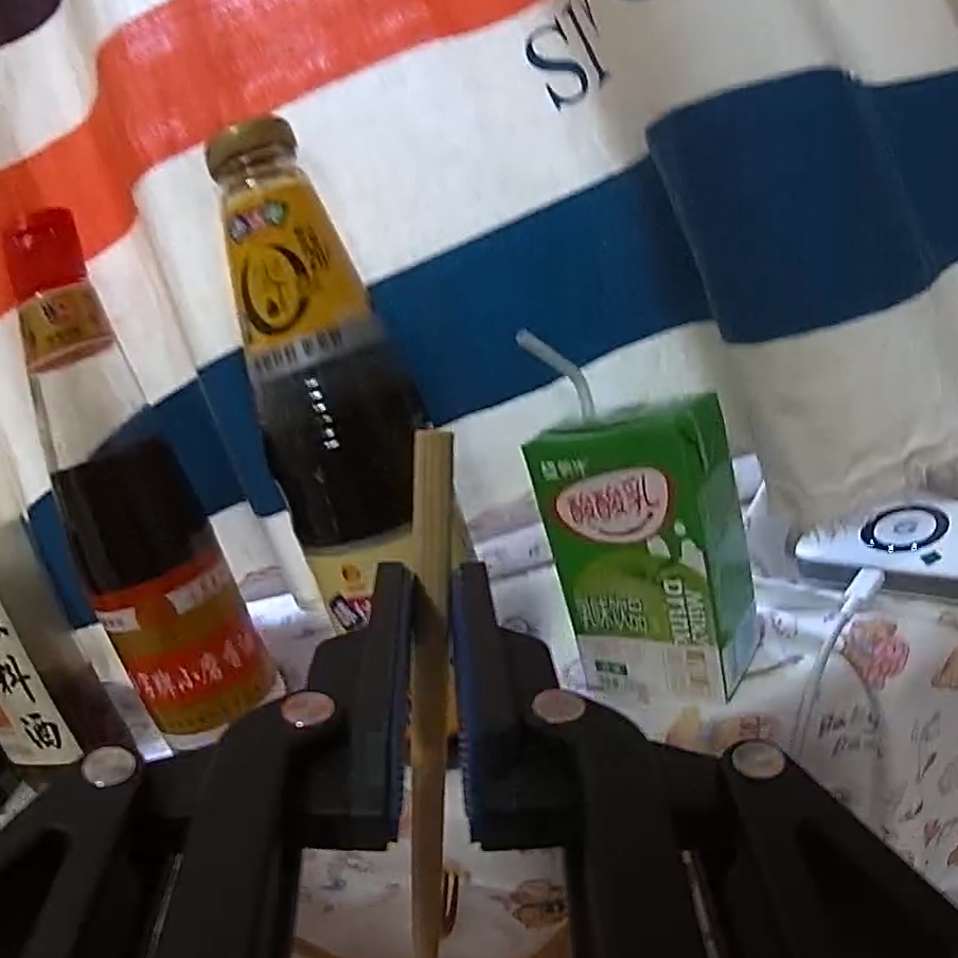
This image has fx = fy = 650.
Is the breadth of the yellow label at (288,264) smaller than 2.4 cm? True or false?
false
How long would a straight line from the yellow label at (288,264) to the green drink carton at (636,494) be?
13.5 cm
